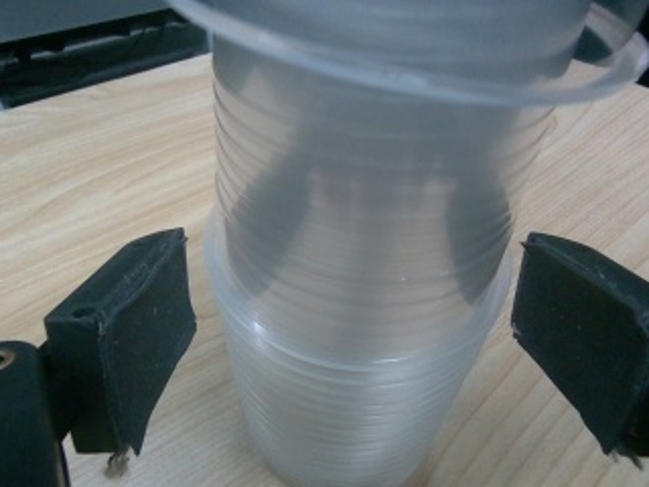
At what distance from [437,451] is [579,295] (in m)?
0.102

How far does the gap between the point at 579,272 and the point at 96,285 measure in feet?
0.280

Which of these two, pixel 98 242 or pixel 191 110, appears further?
pixel 191 110

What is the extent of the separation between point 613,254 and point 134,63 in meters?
1.858

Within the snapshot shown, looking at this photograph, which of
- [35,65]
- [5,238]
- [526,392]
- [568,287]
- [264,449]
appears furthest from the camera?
[35,65]

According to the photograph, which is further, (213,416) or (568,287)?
(213,416)

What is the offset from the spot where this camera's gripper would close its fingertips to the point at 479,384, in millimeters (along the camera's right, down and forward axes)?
(56, 49, 65)

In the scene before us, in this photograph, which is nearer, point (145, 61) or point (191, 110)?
point (191, 110)

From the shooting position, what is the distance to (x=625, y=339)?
0.232 feet

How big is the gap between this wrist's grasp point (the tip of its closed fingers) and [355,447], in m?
0.049

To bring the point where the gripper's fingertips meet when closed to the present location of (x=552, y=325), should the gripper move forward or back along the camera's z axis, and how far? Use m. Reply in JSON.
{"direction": "back", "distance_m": 0.024}

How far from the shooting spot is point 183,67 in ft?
1.226

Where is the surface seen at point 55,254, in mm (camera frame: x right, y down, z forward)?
(-138, 6, 221)

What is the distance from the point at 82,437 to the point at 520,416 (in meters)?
0.156

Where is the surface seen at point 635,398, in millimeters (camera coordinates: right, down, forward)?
(48, 24, 69)

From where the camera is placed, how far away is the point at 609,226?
0.248 meters

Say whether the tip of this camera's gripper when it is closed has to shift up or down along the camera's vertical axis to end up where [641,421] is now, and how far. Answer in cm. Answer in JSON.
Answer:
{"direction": "down", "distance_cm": 2.0}

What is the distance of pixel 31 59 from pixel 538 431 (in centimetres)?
210.2

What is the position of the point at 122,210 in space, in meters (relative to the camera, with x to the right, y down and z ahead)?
(-0.115, -0.019, 0.246)

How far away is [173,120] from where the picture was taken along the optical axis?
31.5 cm

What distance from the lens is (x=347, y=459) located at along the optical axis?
0.412 feet

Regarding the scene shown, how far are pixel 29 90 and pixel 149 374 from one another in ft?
6.081

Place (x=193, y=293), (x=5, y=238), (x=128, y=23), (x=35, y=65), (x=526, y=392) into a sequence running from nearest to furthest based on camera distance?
(x=526, y=392) < (x=193, y=293) < (x=5, y=238) < (x=35, y=65) < (x=128, y=23)

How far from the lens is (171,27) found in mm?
1945

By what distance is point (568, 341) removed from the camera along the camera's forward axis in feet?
0.278

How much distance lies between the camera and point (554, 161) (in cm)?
29.1

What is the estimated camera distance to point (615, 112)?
1.111 feet
